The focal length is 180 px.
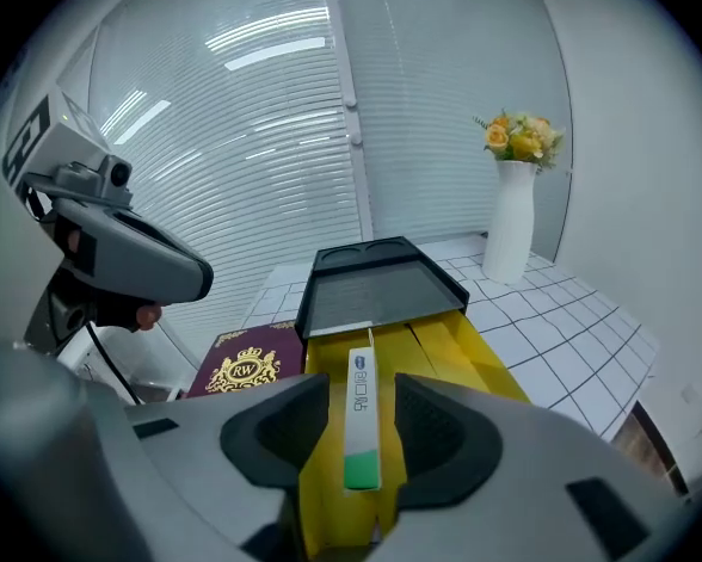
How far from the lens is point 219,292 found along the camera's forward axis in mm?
624

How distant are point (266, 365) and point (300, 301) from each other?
207 mm

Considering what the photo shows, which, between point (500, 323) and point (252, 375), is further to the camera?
point (500, 323)

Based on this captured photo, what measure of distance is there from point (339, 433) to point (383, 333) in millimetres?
145

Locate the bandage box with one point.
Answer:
(359, 426)

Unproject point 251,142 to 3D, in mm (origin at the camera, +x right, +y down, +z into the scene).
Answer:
(-294, -407, 418)

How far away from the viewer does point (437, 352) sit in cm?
20.8

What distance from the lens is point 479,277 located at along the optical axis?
0.343m

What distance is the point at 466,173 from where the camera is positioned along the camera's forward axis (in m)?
0.498

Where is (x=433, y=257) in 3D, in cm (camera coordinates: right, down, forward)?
(22.8, -6.7, 46.6)

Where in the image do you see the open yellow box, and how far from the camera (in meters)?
(459, 352), 0.200 meters

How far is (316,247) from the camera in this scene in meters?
0.581

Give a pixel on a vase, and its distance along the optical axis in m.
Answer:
[512,227], 0.259 m

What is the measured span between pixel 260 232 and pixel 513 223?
0.659 metres

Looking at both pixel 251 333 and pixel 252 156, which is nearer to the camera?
pixel 251 333

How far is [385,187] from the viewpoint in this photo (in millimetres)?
513

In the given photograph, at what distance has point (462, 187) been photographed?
52.2 cm

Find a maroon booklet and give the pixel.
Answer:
(247,362)

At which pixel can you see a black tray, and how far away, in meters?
(374, 294), 0.249 meters

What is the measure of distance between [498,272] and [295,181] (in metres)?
0.571

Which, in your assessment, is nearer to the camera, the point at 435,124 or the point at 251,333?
the point at 251,333

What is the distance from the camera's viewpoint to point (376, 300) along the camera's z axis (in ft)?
0.772
